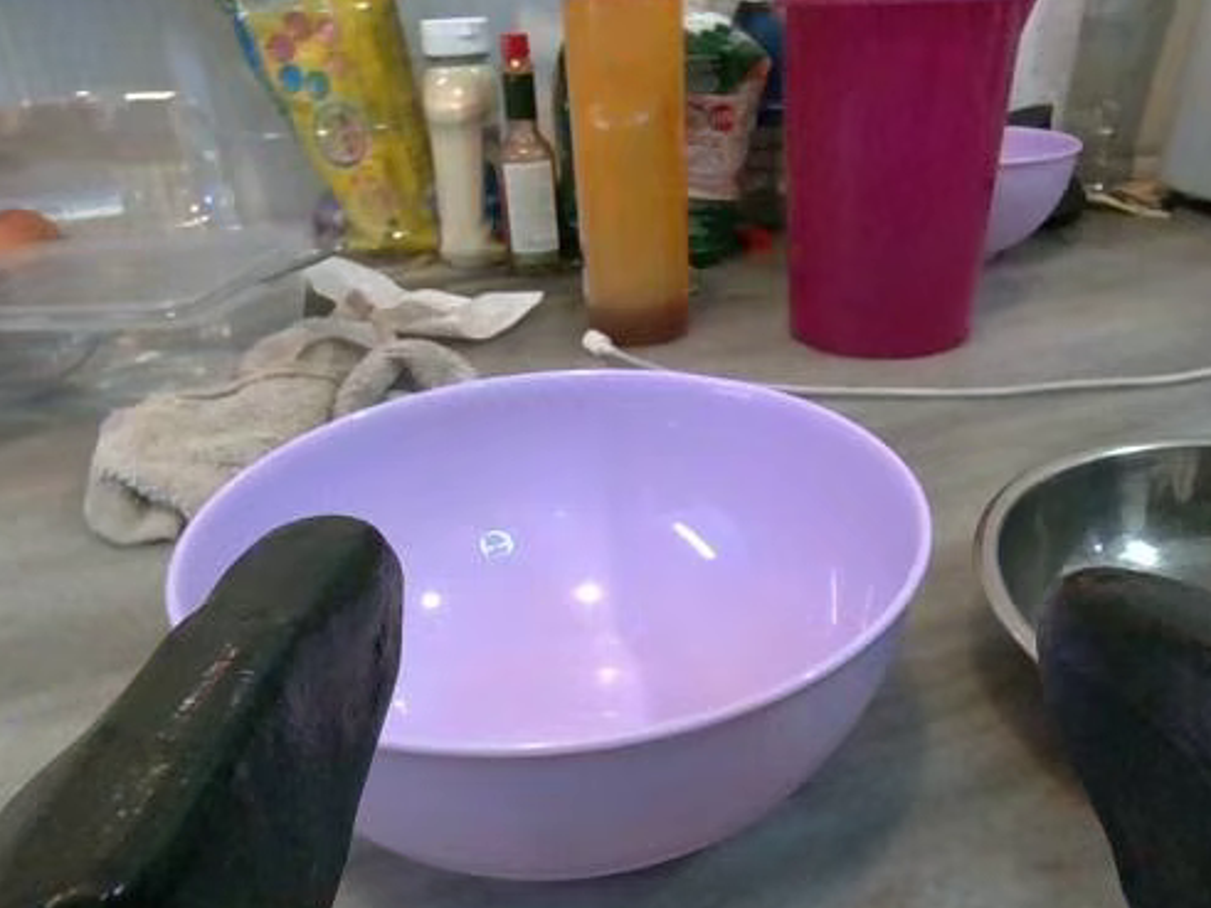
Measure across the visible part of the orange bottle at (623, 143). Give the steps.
True size ≈ 4.9 cm
Endpoints: (575, 145), (684, 142)
Size in pixels = √((684 - 575)² + (145 - 142)²) = 109 px
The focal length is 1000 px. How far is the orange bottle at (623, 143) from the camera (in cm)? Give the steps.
Depth = focal length × true size / size in pixels = 1000 × 4.9 / 109 = 45.0 cm
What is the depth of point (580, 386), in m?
0.257
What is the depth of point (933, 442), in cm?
36.9
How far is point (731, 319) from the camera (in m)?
0.503
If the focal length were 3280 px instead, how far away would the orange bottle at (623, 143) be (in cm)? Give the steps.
Depth = focal length × true size / size in pixels = 3280 × 4.9 / 109 = 147.4 cm
